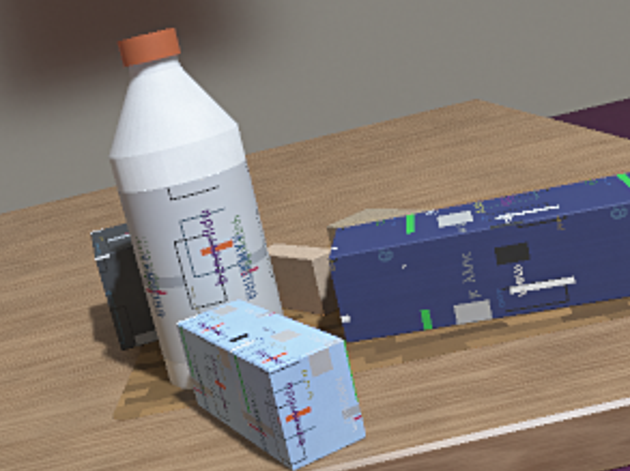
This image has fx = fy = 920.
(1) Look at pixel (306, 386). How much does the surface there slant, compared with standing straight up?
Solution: About 0 deg.
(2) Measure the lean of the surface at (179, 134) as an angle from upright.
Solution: About 30 deg.
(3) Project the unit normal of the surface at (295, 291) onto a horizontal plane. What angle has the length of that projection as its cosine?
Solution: About 0 deg.
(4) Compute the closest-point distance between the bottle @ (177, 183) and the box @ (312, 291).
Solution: About 4 cm.
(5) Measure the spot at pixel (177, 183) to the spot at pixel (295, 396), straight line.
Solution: About 14 cm.
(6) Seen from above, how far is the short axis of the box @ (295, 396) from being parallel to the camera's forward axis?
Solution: About 60 deg.
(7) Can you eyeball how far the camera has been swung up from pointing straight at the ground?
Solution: About 77 deg.
